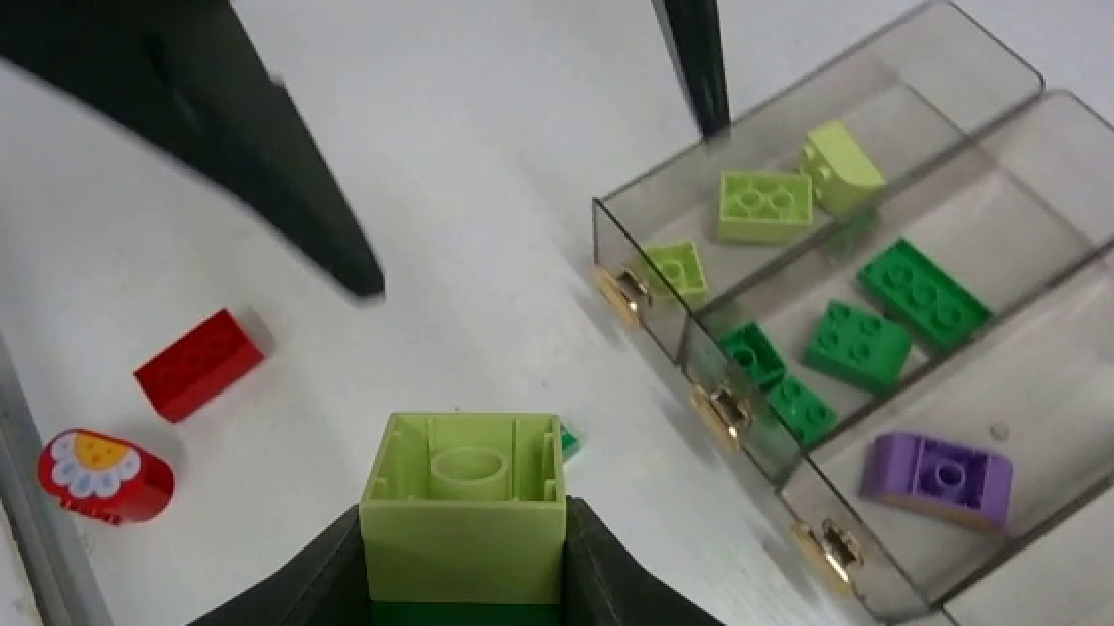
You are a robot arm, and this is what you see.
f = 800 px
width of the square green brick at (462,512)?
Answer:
3.2 centimeters
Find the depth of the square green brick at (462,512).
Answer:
12.5 centimeters
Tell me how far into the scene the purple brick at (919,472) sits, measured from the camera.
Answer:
37.8 centimeters
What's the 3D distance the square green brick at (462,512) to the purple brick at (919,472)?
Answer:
32.7 centimeters
